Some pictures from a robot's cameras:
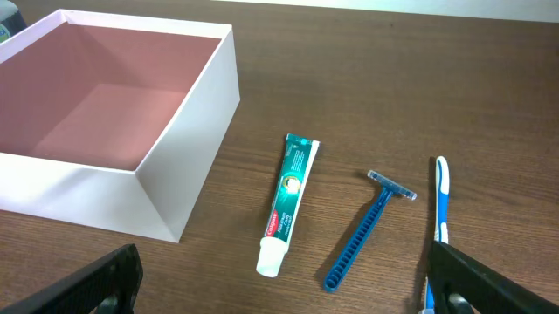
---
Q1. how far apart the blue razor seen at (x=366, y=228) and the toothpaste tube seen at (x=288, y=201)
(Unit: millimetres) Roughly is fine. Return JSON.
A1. {"estimate_mm": 68}

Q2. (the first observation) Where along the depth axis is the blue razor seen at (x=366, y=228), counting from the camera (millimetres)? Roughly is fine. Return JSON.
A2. {"estimate_mm": 231}

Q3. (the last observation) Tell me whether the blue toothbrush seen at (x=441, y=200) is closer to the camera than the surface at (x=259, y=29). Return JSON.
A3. {"estimate": true}

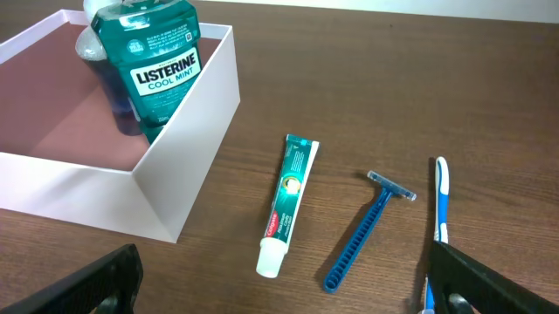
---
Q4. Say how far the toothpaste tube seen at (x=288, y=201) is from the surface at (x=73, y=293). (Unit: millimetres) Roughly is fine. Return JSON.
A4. {"estimate_mm": 177}

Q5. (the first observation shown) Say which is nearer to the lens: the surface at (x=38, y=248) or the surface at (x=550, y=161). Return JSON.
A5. {"estimate": "surface at (x=38, y=248)"}

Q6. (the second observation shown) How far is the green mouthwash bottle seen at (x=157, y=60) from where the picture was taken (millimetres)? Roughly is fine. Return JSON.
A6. {"estimate_mm": 221}

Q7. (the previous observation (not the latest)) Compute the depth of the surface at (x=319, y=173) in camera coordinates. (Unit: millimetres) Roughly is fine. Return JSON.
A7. {"estimate_mm": 277}

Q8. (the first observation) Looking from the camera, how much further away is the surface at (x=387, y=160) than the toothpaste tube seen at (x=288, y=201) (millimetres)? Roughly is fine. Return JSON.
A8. {"estimate_mm": 55}

